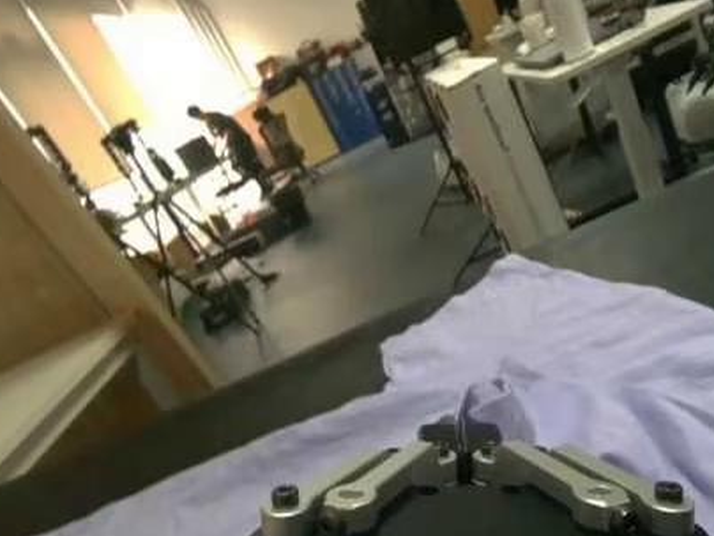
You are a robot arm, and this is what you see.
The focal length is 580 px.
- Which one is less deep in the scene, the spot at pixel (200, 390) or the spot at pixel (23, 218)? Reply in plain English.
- The spot at pixel (200, 390) is closest.
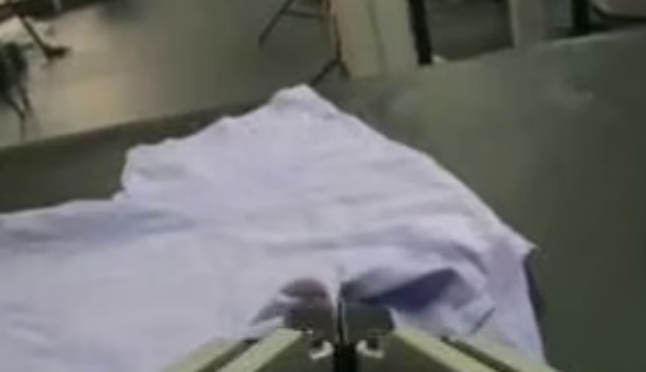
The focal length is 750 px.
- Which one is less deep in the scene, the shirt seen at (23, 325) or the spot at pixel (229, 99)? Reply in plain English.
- The shirt seen at (23, 325) is closest.
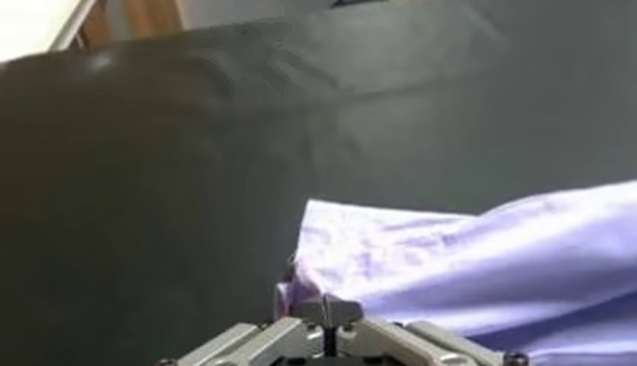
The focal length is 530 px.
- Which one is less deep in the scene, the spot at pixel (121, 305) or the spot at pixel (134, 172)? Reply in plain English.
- The spot at pixel (121, 305) is closest.
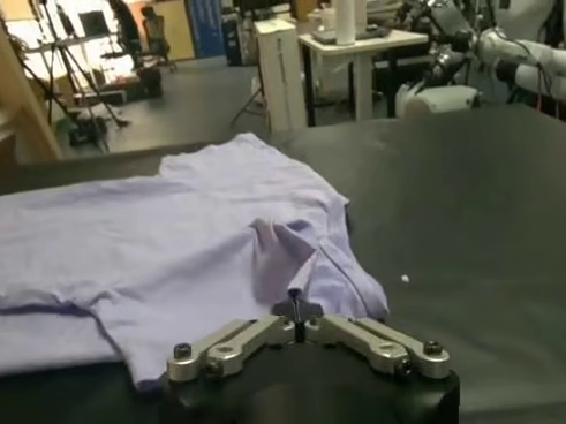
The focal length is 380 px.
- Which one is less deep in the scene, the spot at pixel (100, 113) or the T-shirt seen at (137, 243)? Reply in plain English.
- The T-shirt seen at (137, 243) is closest.
